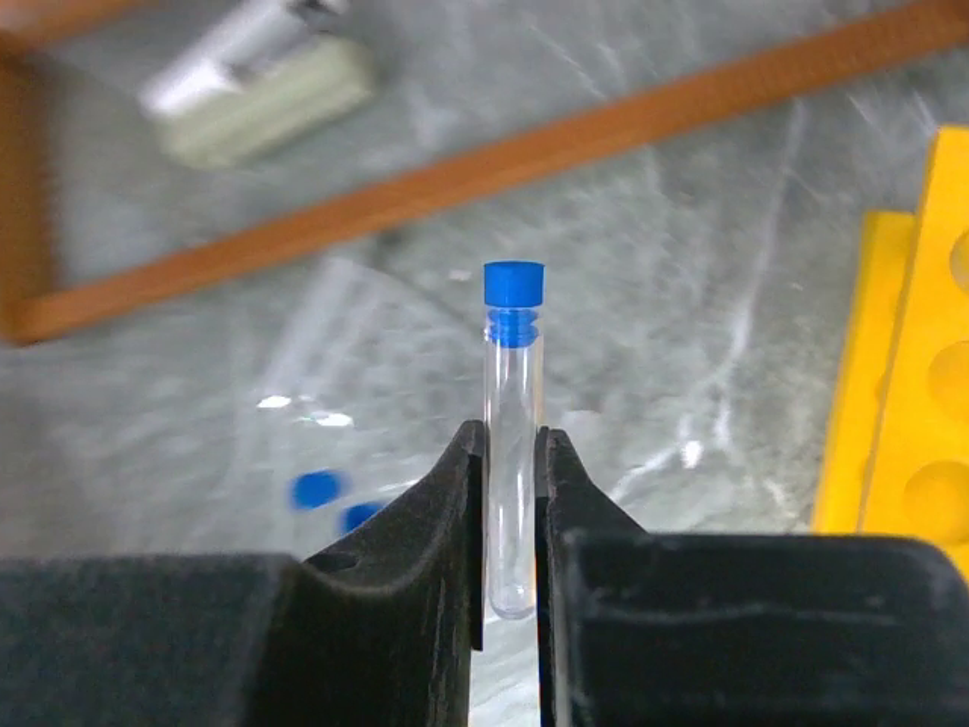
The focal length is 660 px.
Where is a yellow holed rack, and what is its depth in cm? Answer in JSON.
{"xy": [956, 415], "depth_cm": 17.2}
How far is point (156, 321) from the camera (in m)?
0.361
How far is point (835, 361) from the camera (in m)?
0.264
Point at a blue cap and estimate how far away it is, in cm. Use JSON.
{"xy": [514, 276], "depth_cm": 13.8}
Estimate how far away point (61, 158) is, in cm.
39.0
